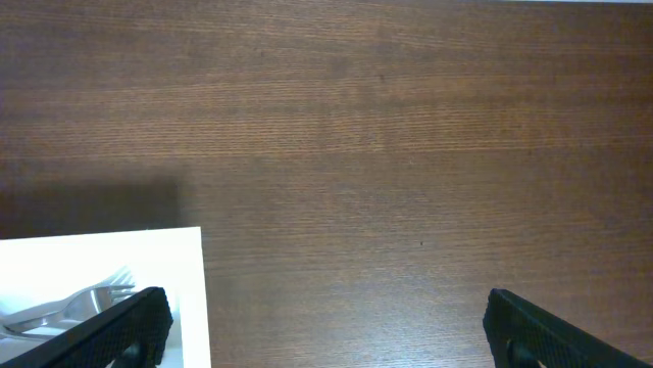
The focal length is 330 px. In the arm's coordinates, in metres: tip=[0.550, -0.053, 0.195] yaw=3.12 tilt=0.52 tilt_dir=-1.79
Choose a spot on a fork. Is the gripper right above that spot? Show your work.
Fork: pixel (92, 301)
Spot straight below the gripper: (299, 239)
Offset right in the picture ≈ -0.170 m
Offset up in the picture ≈ -0.051 m
Picture right, in the arm's axes = (cos(yaw), sin(yaw)) = (cos(3.12), sin(3.12)) = (-1.000, 0.022)
Picture up, in the arm's axes = (-sin(yaw), cos(yaw)) = (-0.022, -1.000)
Move = offset right · picture right + offset up · picture up = -0.170 · (-1.000, 0.022) + (-0.051) · (-0.022, -1.000) = (0.171, 0.047) m
New position = tip + move = (0.550, -0.053) + (0.171, 0.047) = (0.721, -0.006) m
Length of the move = √(0.171² + 0.047²) = 0.177 m
Lined up (within 0.02 m)? 0.177 ≥ 0.02, so no
